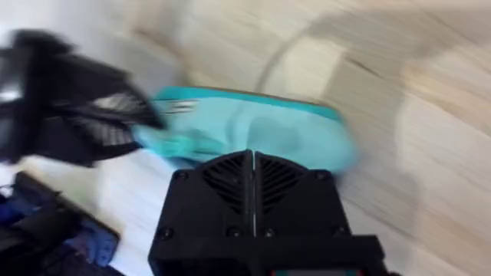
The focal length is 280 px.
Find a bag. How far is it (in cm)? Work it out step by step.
Position in the image: (261, 131)
Endpoints: (169, 126), (350, 134)
Size in pixels = √((350 − 169)² + (134 − 126)²) = 181 px
Real size ≈ 17.2 cm
Depth = focal length × real size ÷ size in pixels = 280 × 17.2 ÷ 181 = 26.6 cm
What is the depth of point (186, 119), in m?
0.28
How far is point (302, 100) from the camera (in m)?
0.30
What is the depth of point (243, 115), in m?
0.28
